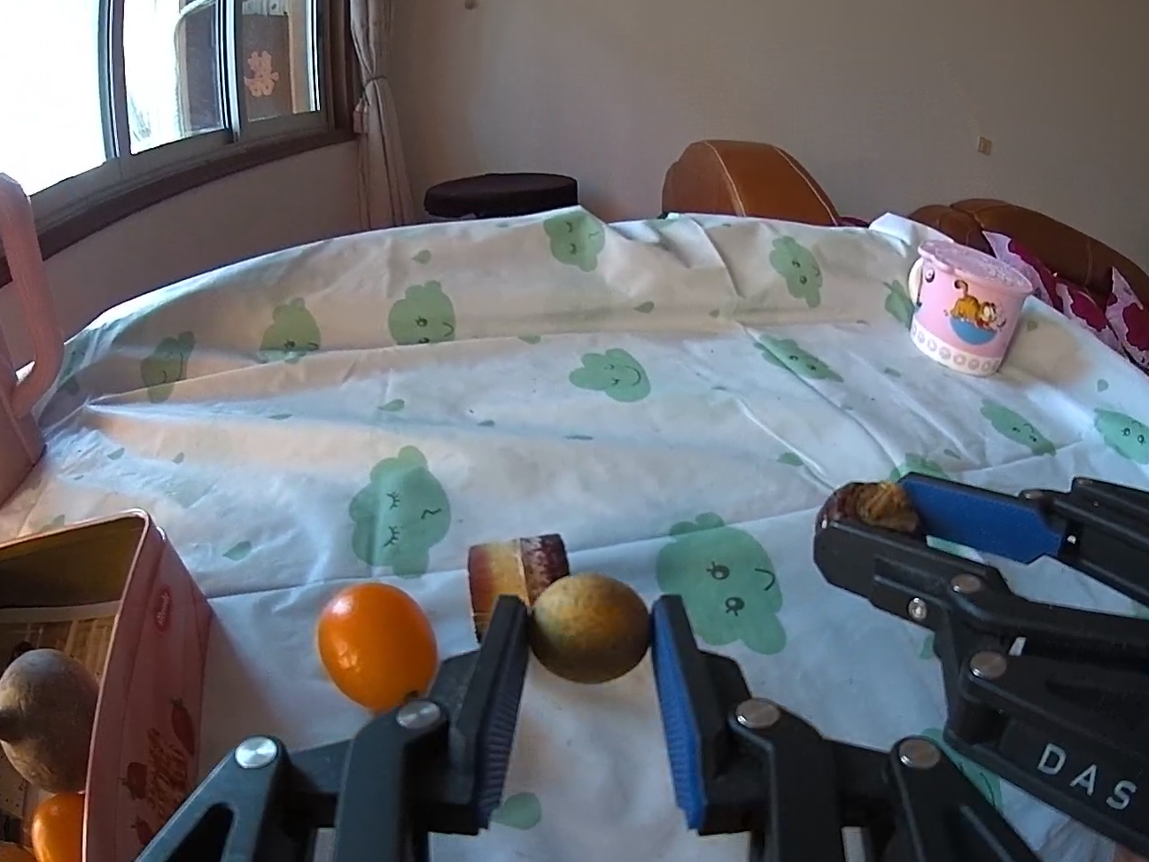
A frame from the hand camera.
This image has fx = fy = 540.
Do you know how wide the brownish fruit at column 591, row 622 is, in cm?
2.5 cm, roughly.
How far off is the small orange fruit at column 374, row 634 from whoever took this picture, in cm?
It's 13.6 cm away.
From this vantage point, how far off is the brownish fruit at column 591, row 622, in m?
It's about 0.109 m away.
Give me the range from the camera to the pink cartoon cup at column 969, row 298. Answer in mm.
309 mm or so.
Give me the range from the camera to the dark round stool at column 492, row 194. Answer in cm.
Looks like 173.2 cm.
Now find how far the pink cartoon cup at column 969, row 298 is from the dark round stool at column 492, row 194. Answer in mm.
~1781 mm
